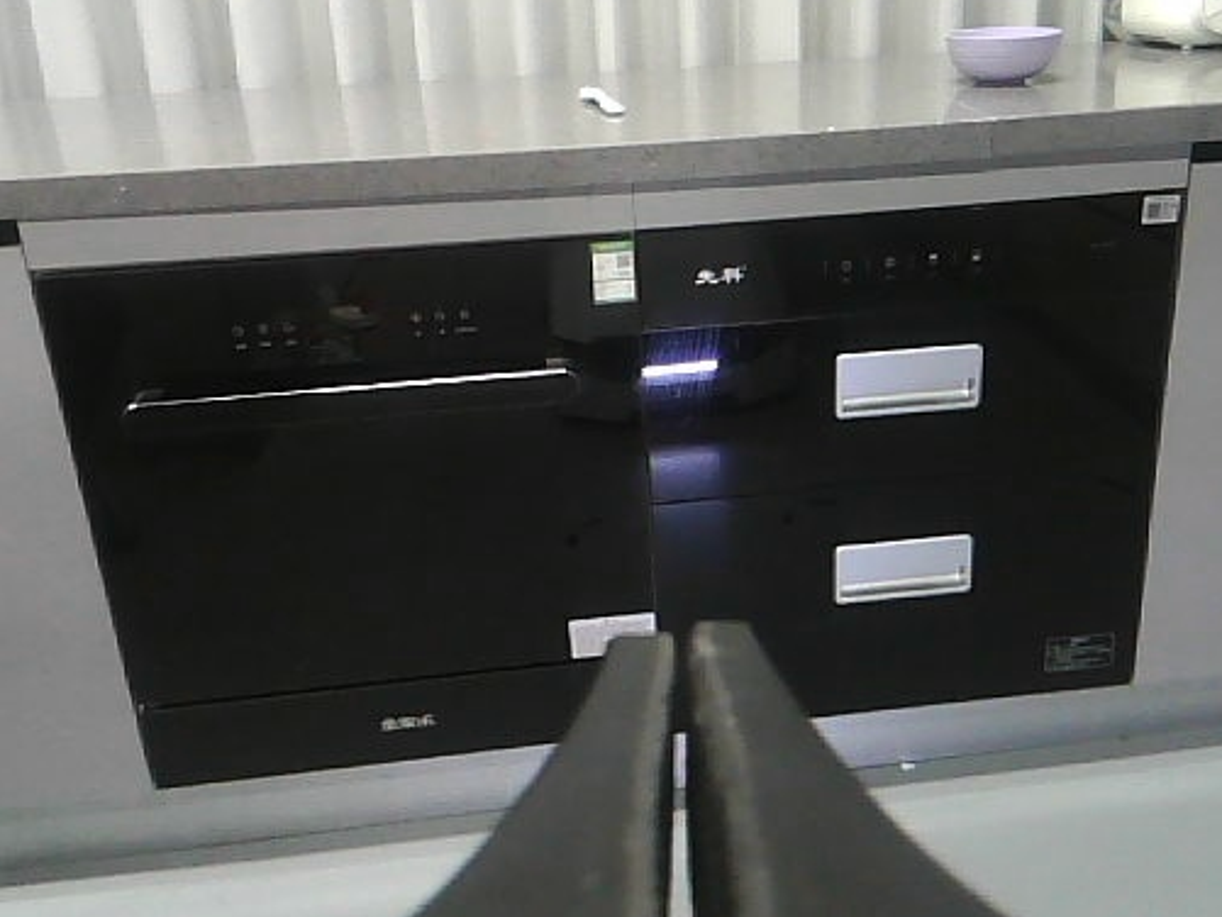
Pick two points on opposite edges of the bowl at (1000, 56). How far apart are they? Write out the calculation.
Physical size ≈ 11.1 cm
Edges: (952, 56), (1052, 56)
Apparent size = 1052 − 952 = 100 px
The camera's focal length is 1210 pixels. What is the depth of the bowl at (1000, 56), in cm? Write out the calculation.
Distance = focal length × physical size / apparent size = 1210 × 11.1 / 100 = 134.3 cm
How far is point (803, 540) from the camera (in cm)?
137.8
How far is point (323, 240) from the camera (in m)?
1.186
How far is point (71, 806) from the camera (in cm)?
139.1
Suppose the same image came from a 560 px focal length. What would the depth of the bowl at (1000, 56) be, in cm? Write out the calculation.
Distance = focal length × physical size / apparent size = 560 × 11.1 / 100 = 62.2 cm
